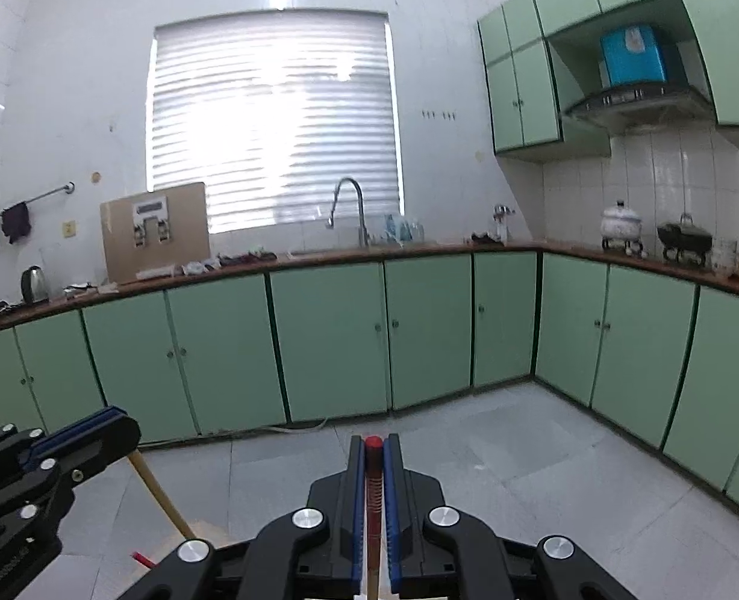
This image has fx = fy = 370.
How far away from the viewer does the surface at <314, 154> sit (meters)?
1.953 m

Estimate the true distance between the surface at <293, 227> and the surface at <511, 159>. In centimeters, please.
152.4 cm

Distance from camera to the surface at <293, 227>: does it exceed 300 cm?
No

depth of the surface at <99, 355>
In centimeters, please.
129.7 cm

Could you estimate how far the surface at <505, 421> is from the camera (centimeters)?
158.7 cm

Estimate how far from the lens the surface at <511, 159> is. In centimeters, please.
229.5 cm

